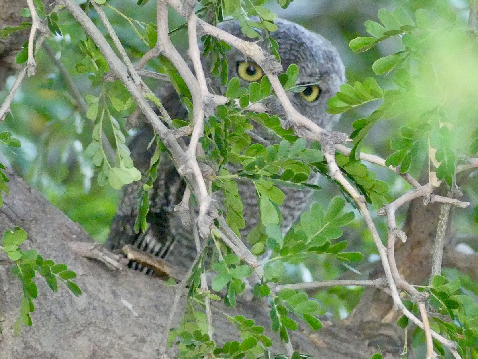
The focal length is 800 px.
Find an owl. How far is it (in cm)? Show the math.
Pixel: (169, 180)
Opposite edges: (115, 249), (326, 40)
Size in pixels = sqrt((326 - 115)^2 + (249 - 40)^2) = 297 px
Physical size: about 16.0 cm
Distance from the camera = focal length * physical size / size in pixels = 800 * 16.0 / 297 = 43.1 cm
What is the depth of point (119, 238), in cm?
41.7
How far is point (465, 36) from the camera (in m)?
0.255
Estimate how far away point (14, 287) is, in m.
0.308
